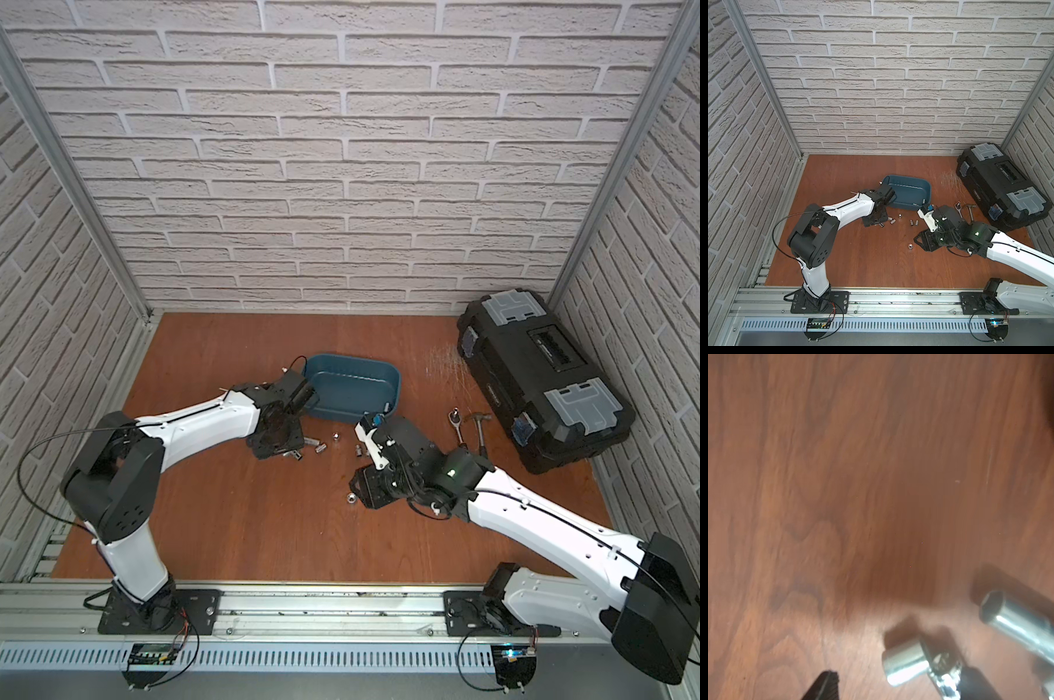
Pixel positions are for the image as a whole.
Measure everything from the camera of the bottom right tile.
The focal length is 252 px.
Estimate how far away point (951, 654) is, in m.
0.127
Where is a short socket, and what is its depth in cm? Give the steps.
Pixel: (904, 664)
Edge pixels: (884, 671), (928, 653)
Size in the image = sqrt((928 - 884)**2 + (671 - 653)**2) = 48 px
Real size ~ 2.1 cm
Distance = focal length * real size / size in the image = 252 * 2.1 / 48 = 11.0 cm
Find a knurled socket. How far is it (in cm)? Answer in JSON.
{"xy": [944, 678], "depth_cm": 11.3}
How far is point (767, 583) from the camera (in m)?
0.119
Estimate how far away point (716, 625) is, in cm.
12.3
